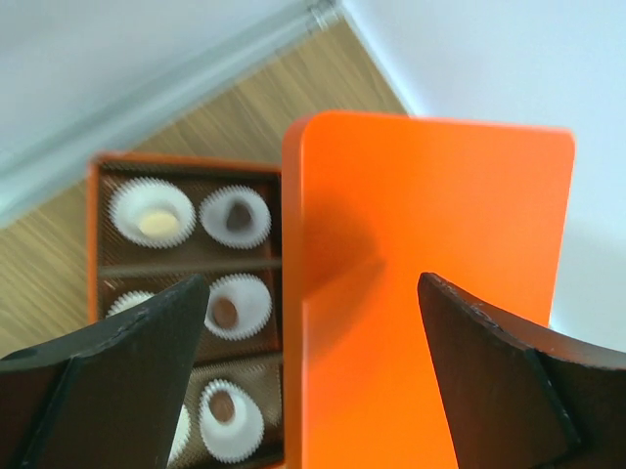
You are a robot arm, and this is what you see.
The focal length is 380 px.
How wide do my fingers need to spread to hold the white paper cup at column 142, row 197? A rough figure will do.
8 centimetres
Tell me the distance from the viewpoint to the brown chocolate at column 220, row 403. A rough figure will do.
40 centimetres
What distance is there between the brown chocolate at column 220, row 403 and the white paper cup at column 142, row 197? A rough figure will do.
23 centimetres
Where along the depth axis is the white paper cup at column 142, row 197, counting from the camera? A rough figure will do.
39 centimetres
